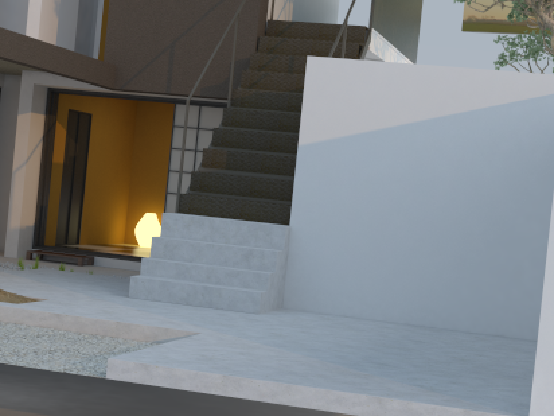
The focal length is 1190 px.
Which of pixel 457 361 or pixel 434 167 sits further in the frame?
pixel 434 167

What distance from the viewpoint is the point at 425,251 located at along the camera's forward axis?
10.2 meters

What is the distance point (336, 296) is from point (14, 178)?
5172mm

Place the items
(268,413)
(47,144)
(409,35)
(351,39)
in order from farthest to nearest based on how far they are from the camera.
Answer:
(409,35), (47,144), (351,39), (268,413)

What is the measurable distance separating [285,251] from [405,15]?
5490 millimetres

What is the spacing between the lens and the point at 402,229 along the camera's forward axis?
33.7 ft

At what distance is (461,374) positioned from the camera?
7388mm

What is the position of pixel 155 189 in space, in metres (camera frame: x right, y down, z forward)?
(-1.72, -0.26, 16.86)

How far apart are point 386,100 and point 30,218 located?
5560mm

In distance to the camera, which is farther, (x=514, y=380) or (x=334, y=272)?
(x=334, y=272)

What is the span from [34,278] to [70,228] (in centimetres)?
429

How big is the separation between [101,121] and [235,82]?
3.47 meters

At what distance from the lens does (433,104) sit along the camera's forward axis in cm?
1022

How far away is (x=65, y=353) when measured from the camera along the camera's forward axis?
740 centimetres

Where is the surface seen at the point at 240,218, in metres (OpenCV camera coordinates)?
(-0.33, 0.10, 10.85)

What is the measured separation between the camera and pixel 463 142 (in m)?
10.1

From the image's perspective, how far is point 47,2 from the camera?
14045 mm

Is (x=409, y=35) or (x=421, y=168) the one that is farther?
(x=409, y=35)

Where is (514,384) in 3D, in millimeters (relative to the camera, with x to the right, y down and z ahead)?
(1453, 1078, 7202)

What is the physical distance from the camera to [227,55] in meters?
13.0

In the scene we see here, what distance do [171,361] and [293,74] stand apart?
6002mm

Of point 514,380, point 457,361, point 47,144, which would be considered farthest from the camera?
point 47,144

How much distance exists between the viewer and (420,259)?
1022 cm
